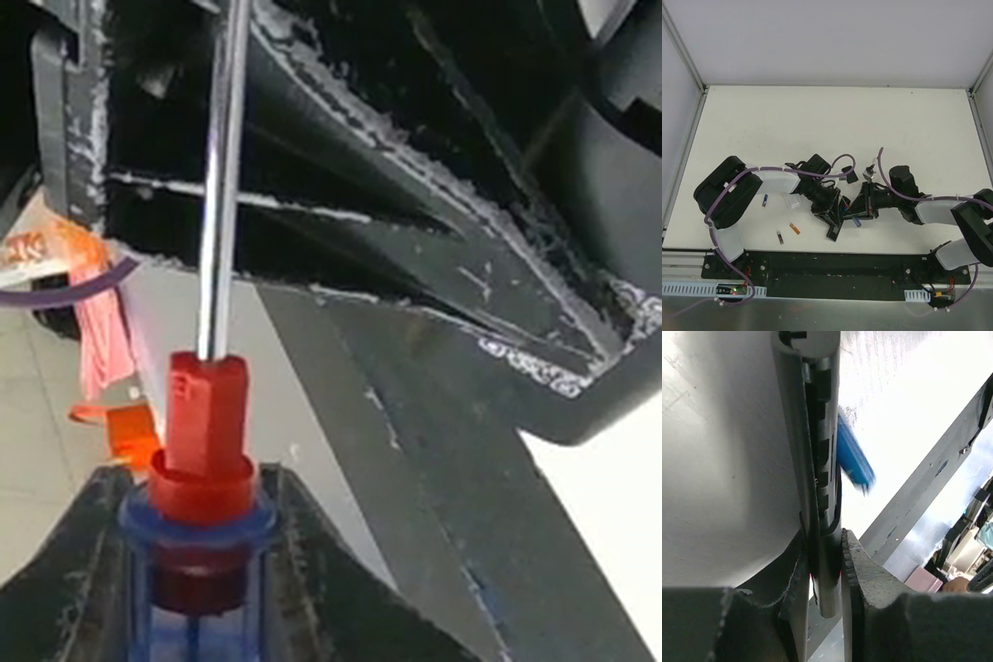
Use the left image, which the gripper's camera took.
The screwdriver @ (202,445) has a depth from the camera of 11.9 cm.
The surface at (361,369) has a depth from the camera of 36.6 cm.
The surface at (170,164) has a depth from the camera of 16.0 cm.
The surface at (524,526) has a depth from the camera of 28.0 cm.
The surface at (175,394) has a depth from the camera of 11.9 cm.
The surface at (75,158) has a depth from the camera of 16.1 cm.
